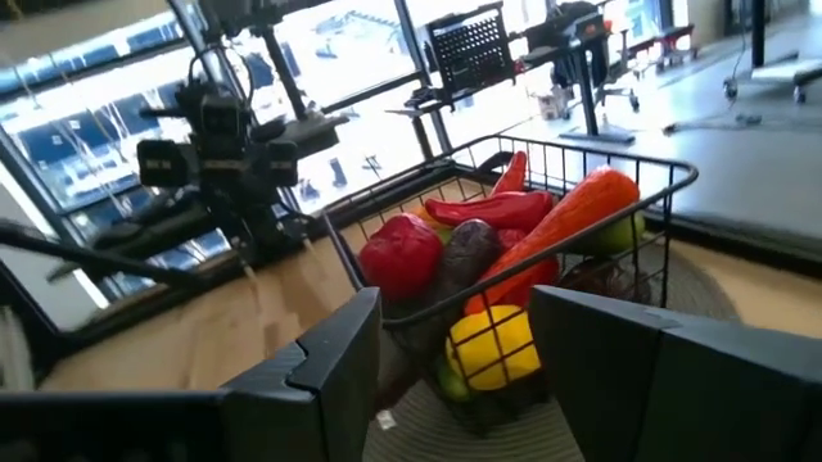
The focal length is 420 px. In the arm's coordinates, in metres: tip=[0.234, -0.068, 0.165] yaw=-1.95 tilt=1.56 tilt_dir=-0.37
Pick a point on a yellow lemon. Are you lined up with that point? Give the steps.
Yellow lemon: at (478, 352)
Spot straight below the gripper: below the picture
Offset right in the picture ≈ -0.007 m
Offset up in the picture ≈ 0.119 m
Picture right, in the arm's axes = (cos(yaw), sin(yaw)) = (cos(-1.95), sin(-1.95)) = (-0.370, -0.929)
Picture up, in the arm's axes = (-sin(yaw), cos(yaw)) = (0.929, -0.370)
Move = offset right × picture right + offset up × picture up = -0.007 × (-0.370, -0.929) + 0.119 × (0.929, -0.370) = (0.113, -0.038) m
New position = tip + move = (0.234, -0.068) + (0.113, -0.038) = (0.347, -0.106) m
Length of the move = √(0.113² + (-0.038)²) = 0.119 m
Lined up (within 0.02 m)? 0.119 ≥ 0.02, so no
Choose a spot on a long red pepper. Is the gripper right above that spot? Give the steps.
Long red pepper: at (511, 211)
Spot straight below the gripper: below the picture
Offset right in the picture ≈ 0.045 m
Offset up in the picture ≈ 0.227 m
Picture right, in the arm's axes = (cos(yaw), sin(yaw)) = (cos(-1.95), sin(-1.95)) = (-0.370, -0.929)
Picture up, in the arm's axes = (-sin(yaw), cos(yaw)) = (0.929, -0.370)
Move = offset right × picture right + offset up × picture up = 0.045 × (-0.370, -0.929) + 0.227 × (0.929, -0.370) = (0.194, -0.126) m
New position = tip + move = (0.234, -0.068) + (0.194, -0.126) = (0.428, -0.194) m
Length of the move = √(0.194² + (-0.126)²) = 0.231 m
Lined up (within 0.02 m)? 0.231 ≥ 0.02, so no
